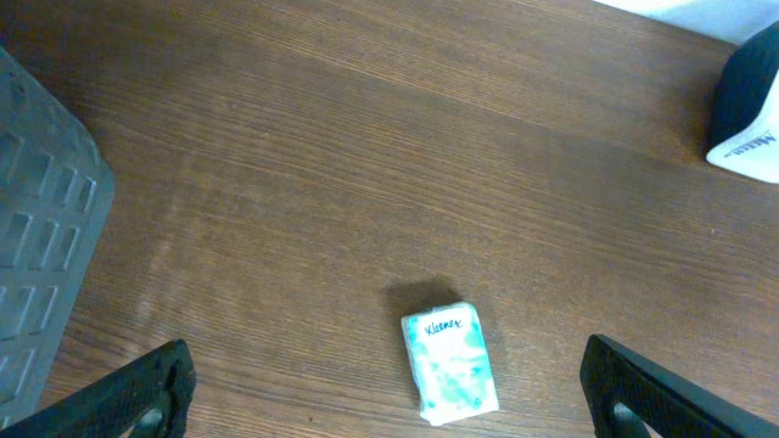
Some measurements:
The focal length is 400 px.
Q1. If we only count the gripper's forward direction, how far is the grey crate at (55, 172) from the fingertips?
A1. About 13.1 centimeters.

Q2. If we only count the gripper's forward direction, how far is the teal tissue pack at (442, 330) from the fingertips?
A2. About 14.6 centimeters.

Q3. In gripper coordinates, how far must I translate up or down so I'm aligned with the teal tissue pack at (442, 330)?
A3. It's 12.1 centimeters down in the gripper's frame.

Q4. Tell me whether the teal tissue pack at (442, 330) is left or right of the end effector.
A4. Right, no doubt.

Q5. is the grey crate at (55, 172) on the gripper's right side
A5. no

